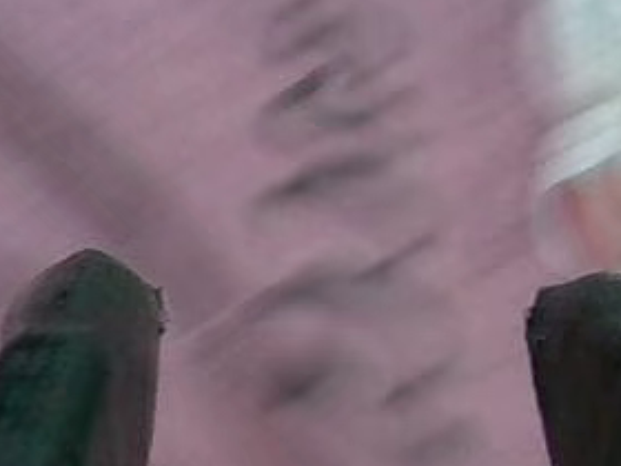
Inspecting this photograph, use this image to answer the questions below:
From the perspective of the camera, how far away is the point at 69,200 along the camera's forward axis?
0.214 metres

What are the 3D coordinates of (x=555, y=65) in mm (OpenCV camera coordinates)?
(88, -60, 334)

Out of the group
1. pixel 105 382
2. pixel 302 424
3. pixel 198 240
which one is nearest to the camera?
pixel 105 382

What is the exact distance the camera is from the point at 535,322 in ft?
0.345

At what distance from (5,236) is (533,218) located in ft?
0.464

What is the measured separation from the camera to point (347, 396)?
0.612 ft

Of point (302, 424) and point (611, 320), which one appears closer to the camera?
point (611, 320)

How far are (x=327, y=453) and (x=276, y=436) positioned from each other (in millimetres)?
11

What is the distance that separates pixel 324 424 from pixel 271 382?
14mm

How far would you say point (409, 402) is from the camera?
18.9 cm

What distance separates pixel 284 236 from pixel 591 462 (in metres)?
0.142

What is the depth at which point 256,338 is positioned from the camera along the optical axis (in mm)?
193

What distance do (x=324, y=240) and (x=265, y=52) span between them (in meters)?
0.095

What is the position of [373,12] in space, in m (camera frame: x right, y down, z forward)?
(0.022, -0.079, 0.331)

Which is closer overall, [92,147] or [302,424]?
[302,424]

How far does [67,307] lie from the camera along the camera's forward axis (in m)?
0.081

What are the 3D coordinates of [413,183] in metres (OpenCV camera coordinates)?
(0.028, -0.013, 0.252)

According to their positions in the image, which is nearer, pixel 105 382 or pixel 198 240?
pixel 105 382

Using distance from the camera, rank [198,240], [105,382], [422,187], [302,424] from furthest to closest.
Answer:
[422,187]
[198,240]
[302,424]
[105,382]

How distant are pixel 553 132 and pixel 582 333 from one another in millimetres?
221

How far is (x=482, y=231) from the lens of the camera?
243 mm

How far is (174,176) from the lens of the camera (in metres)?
0.233

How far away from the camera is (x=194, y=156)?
24.3 cm
